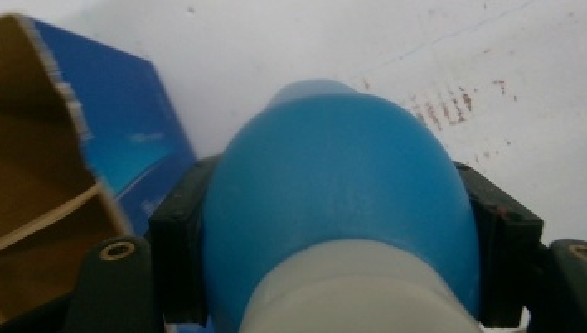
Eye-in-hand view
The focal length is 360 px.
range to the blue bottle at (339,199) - 2.7 inches
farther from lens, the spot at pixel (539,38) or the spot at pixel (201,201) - The spot at pixel (539,38)
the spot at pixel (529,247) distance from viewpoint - 2.9 inches
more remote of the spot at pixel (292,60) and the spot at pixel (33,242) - The spot at pixel (292,60)
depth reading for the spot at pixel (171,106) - 13.2 inches
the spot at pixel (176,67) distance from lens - 13.1 inches
